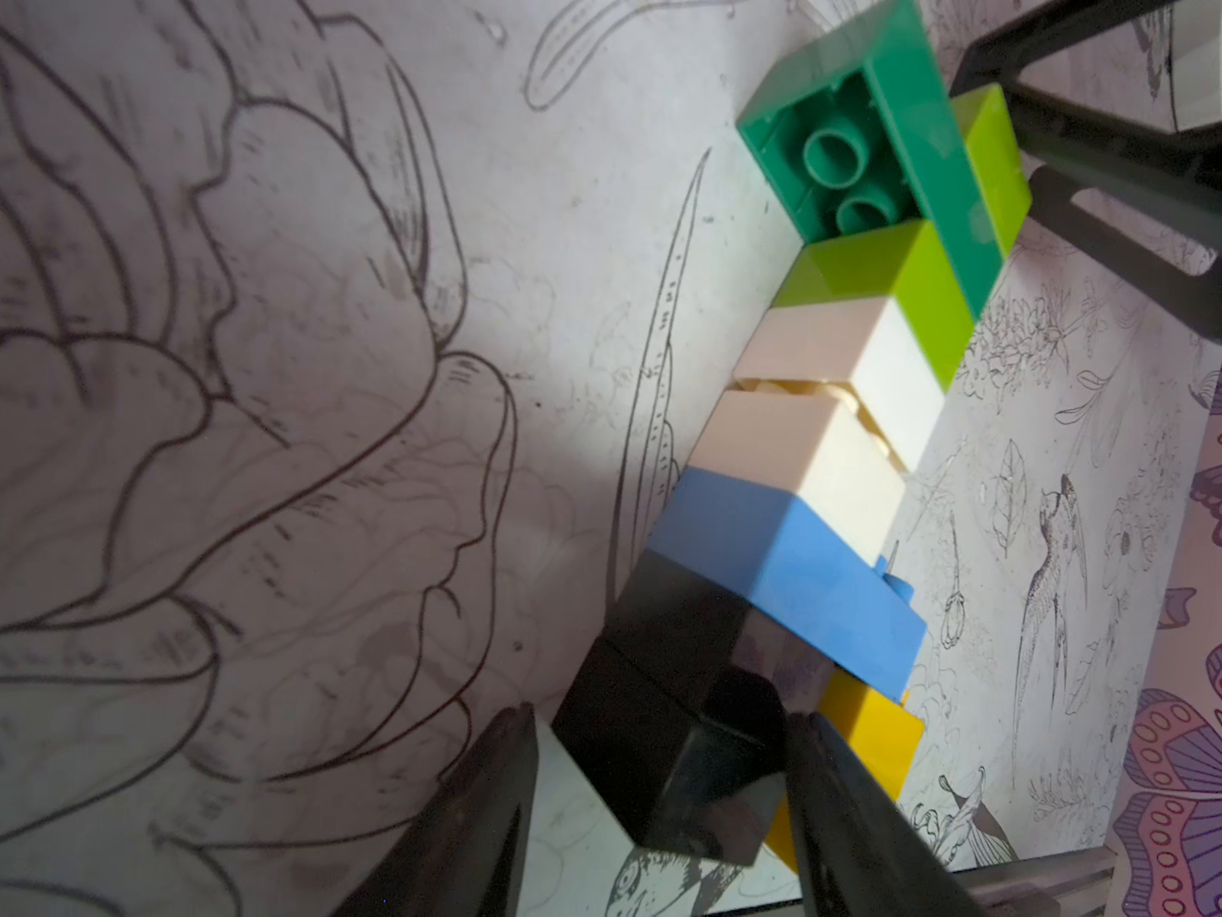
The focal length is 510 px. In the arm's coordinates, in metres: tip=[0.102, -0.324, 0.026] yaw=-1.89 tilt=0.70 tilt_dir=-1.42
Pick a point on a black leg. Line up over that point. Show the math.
Black leg: at (668, 715)
Spot straight below the gripper: (663, 741)
Offset right in the image ≈ -0.003 m
Offset up in the image ≈ 0.009 m
Image right, in the arm's axes = (cos(yaw), sin(yaw)) = (cos(-1.89), sin(-1.89)) = (-0.314, -0.949)
Image up, in the arm's axes = (-sin(yaw), cos(yaw)) = (0.949, -0.314)
Move = offset right × image right + offset up × image up = -0.003 × (-0.314, -0.949) + 0.009 × (0.949, -0.314) = (0.009, 0.000) m
New position = tip + move = (0.102, -0.324) + (0.009, 0.000) = (0.111, -0.324) m
Length of the move = √(0.009² + 0.000²) = 0.009 m
Lined up before moving (within 0.02 m)? 0.009 < 0.02, so yes
